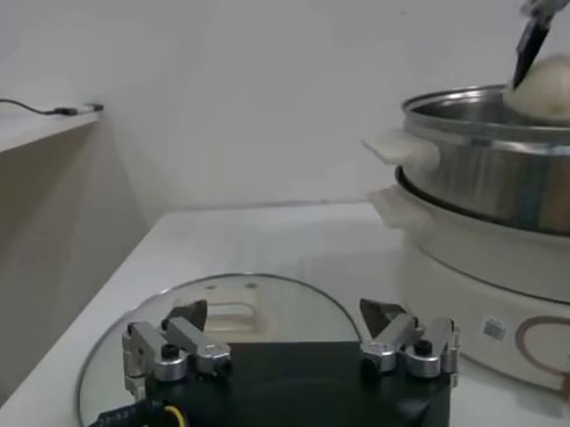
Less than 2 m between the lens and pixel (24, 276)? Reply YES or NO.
YES
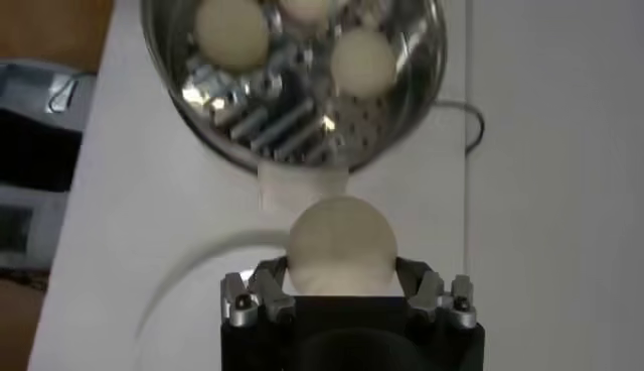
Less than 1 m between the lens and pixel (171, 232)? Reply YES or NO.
YES
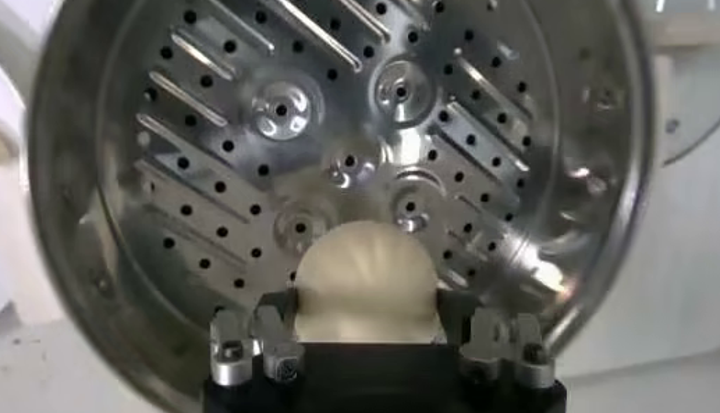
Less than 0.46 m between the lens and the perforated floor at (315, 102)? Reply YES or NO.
YES
